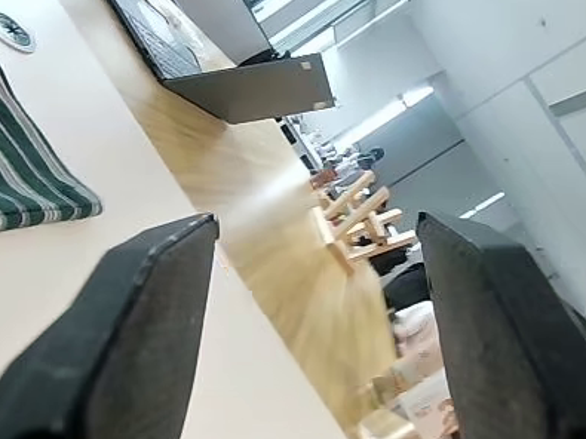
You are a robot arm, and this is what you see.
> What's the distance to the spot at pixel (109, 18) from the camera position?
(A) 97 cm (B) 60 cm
(B) 60 cm
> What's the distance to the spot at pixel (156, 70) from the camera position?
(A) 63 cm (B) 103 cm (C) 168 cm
(A) 63 cm
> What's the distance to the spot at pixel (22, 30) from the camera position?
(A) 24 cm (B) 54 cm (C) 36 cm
(C) 36 cm
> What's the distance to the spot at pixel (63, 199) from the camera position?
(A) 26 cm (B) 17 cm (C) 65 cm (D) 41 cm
(A) 26 cm
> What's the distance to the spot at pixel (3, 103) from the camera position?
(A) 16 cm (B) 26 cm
(B) 26 cm
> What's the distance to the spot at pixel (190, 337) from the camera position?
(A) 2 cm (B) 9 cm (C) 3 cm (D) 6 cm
(B) 9 cm
